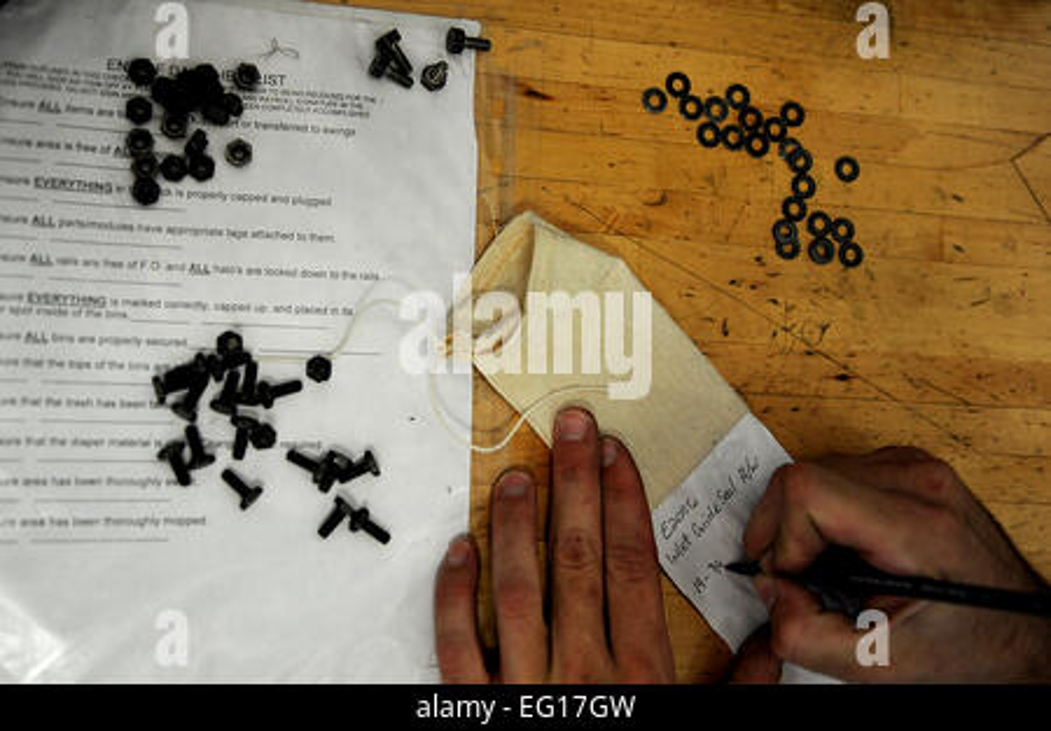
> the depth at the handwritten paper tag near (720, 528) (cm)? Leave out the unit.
33.5
